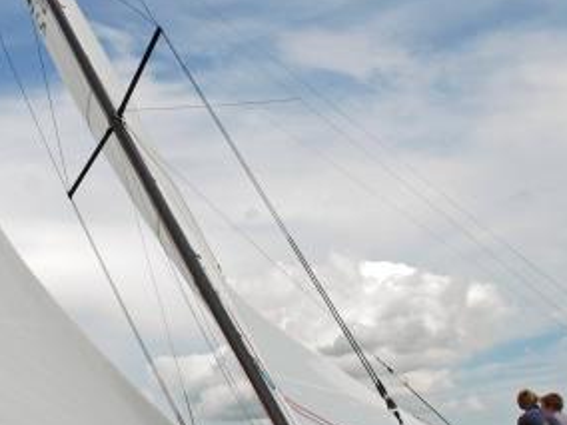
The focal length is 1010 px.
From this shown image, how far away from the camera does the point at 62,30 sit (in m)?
12.1

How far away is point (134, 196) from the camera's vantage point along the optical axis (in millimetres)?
12053

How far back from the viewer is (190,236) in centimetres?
1165

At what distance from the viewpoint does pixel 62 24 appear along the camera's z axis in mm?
12061

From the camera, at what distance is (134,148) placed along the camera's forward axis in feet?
37.5

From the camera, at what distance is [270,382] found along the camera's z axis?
35.6 ft

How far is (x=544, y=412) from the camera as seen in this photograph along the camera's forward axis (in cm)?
1111

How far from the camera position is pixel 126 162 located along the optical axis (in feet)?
39.4

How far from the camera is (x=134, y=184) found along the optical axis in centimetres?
1199
